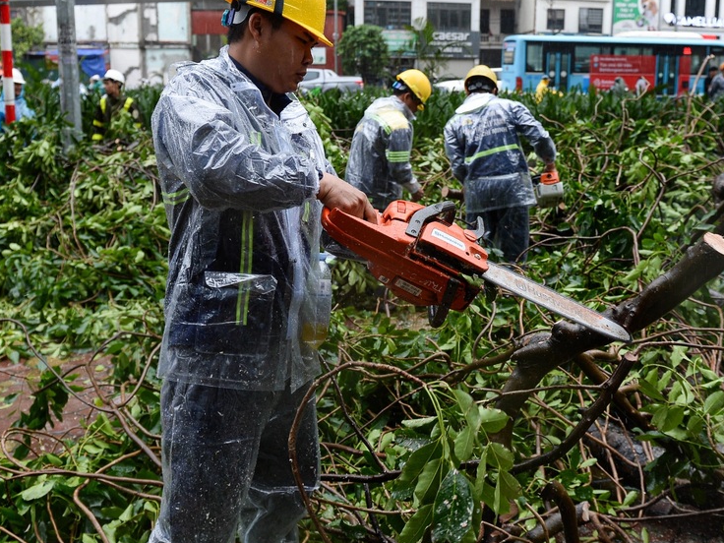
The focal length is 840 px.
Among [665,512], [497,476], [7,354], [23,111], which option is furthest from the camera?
[23,111]

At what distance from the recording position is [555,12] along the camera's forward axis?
45.4m

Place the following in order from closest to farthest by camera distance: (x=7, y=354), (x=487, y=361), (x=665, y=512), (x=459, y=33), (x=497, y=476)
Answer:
(x=497, y=476), (x=487, y=361), (x=665, y=512), (x=7, y=354), (x=459, y=33)

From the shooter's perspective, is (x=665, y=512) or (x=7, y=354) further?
(x=7, y=354)

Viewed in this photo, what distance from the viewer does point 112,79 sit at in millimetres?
9220

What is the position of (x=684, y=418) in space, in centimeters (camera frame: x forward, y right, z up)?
(274, 106, -48)

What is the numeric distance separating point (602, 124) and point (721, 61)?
16.1 meters

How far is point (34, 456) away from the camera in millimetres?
3436

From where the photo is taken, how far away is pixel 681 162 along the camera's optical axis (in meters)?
5.99

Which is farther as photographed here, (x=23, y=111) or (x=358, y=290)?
(x=23, y=111)

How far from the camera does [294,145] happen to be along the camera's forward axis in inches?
87.7

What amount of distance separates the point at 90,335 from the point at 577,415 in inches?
104

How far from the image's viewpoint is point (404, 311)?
558 cm

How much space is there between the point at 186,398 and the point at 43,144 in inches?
219

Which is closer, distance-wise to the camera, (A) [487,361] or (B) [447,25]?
(A) [487,361]

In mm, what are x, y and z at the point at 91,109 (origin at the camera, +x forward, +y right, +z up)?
(9198, -2962, 1777)

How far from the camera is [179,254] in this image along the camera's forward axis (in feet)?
6.93

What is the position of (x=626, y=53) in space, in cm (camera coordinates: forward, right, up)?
(2154, 688, 567)

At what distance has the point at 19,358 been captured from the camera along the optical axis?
177 inches

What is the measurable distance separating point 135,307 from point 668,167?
3.77m

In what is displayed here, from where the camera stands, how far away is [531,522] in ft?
9.44

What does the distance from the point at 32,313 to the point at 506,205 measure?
3235 mm

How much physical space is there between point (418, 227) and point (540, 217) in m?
4.63
